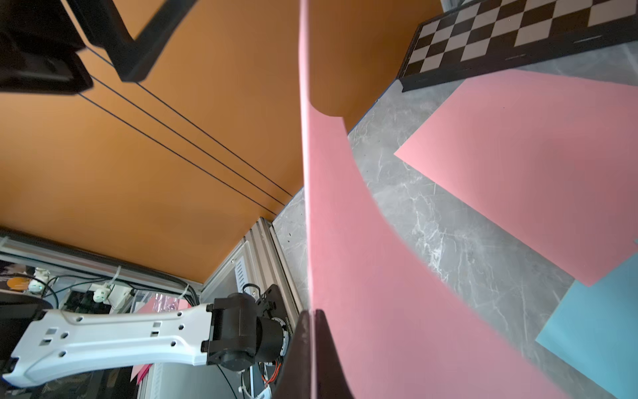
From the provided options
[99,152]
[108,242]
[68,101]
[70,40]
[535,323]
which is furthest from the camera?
[108,242]

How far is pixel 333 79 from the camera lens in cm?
53.1

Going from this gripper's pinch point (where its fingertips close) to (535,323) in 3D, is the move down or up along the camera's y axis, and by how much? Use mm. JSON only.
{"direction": "down", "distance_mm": 73}

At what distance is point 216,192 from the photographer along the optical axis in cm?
56.6

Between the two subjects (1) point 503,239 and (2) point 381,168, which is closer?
(1) point 503,239

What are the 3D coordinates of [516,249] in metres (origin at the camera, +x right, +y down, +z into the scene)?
(0.243, 0.060, 0.264)

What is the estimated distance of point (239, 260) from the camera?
637 millimetres

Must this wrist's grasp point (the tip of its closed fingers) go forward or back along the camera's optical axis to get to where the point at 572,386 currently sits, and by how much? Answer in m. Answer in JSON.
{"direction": "forward", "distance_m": 0.104}

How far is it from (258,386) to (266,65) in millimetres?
572

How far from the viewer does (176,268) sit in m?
0.64

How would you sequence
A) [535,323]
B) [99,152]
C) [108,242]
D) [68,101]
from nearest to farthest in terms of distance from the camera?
[535,323]
[68,101]
[99,152]
[108,242]

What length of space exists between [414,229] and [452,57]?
31.0cm

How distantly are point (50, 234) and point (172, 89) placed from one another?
0.39 m

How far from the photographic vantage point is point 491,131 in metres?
0.34

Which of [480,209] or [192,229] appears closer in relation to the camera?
[480,209]

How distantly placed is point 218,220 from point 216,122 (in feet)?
0.81

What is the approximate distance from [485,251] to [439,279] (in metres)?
0.07

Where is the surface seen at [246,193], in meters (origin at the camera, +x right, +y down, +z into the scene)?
(-0.176, -0.005, 0.597)

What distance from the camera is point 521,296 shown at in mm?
244

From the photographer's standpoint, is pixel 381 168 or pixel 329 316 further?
pixel 381 168

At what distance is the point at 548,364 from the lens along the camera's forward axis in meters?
0.21

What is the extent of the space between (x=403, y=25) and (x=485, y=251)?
51.2 cm

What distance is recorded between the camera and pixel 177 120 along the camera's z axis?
45.9 centimetres

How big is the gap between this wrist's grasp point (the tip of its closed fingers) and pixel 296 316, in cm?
37.0

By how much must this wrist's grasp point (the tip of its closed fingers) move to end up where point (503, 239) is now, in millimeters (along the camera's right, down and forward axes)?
(237, 1, 181)

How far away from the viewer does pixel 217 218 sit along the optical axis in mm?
605

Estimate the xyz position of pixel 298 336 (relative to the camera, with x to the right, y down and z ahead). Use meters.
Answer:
(-0.005, 0.046, 0.077)
